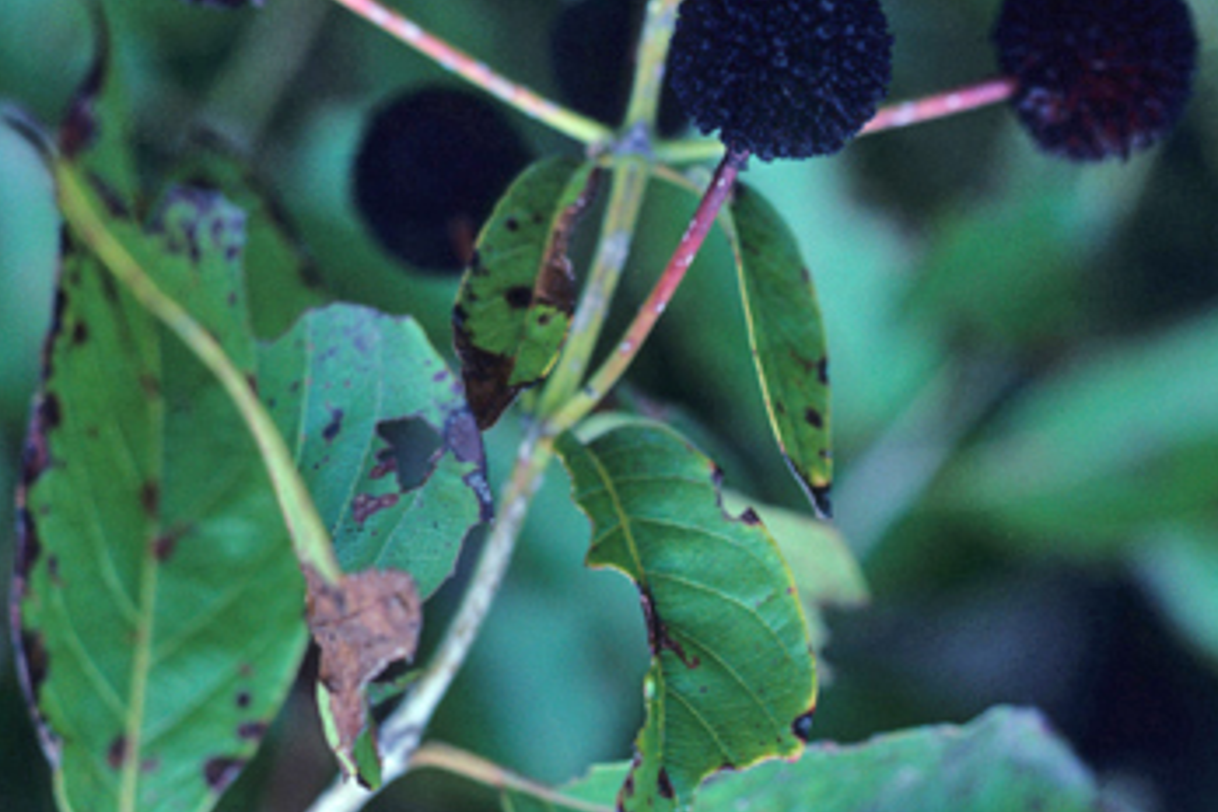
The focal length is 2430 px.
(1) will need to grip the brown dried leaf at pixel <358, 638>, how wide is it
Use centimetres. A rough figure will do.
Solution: 1cm
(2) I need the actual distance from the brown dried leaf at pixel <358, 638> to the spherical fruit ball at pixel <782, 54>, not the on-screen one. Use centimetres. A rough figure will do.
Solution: 6cm
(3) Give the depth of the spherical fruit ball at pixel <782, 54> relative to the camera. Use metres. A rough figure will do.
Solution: 0.21m
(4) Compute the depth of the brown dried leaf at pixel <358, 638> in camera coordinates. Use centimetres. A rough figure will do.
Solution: 20cm
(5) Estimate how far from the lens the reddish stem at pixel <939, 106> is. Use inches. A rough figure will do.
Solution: 9in
